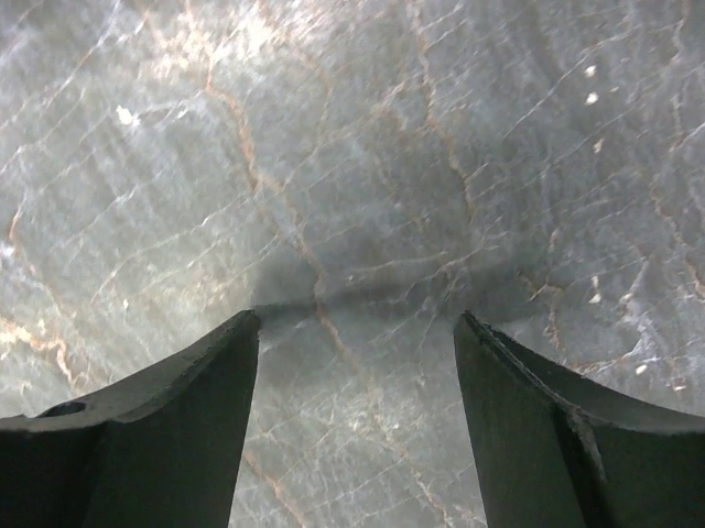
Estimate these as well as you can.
How far does the spot at pixel (585, 408) lie from the point of view of this shot?
(a) 0.047 metres
(b) 0.073 metres
b
Judge whether the spot at pixel (608, 69) lies more than 0.07 metres away from the camera.
(a) Yes
(b) No
a
Give the depth of the spot at pixel (531, 185) relative to the camera.
(a) 0.241 metres
(b) 0.081 metres
(c) 0.139 metres
c
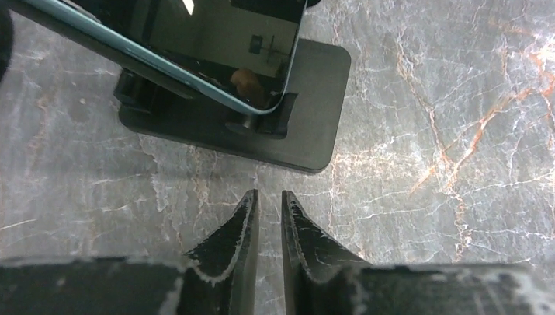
How far does the spot at pixel (290, 172) lie from the point of view of this shot?
(a) 0.279 metres
(b) 0.178 metres
b
Judge whether the spot at pixel (352, 145) lies more than 0.25 metres away from the camera.
(a) Yes
(b) No
b
Give the depth of the spot at pixel (289, 137) relative to the camera.
(a) 0.177 metres
(b) 0.331 metres
a
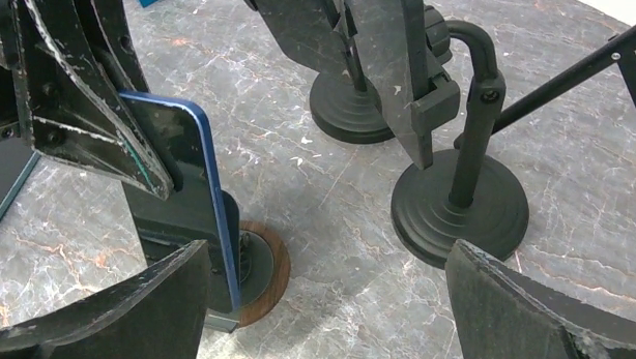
How far does the spot at pixel (239, 101) lie from the point of view of this shot?
(a) 0.248 metres
(b) 0.484 metres
b
Judge whether the spot at pixel (15, 340) lies more than 0.033 metres away from the camera.
(a) Yes
(b) No
a
Give the depth of the spot at pixel (541, 207) relative to the camera.
(a) 0.077 metres
(b) 0.369 metres
(c) 0.169 metres
b
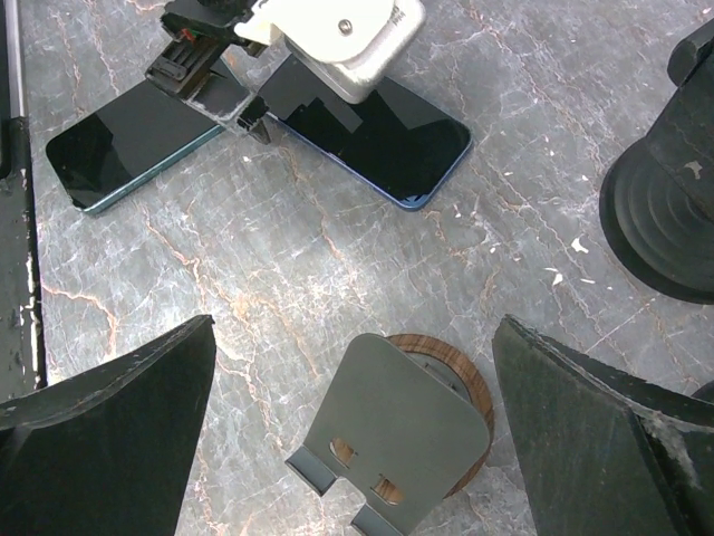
How far does the spot at pixel (655, 480) lie from the point of view of this shot?
(a) 0.032 metres
(b) 0.047 metres
(c) 0.068 metres
(d) 0.099 metres
c
Judge whether the spot at pixel (618, 79) lies more than 0.2 metres away from the camera.
(a) Yes
(b) No
a
Give the depth of the spot at pixel (164, 176) relative to the camera.
(a) 0.345 metres
(b) 0.741 metres
a
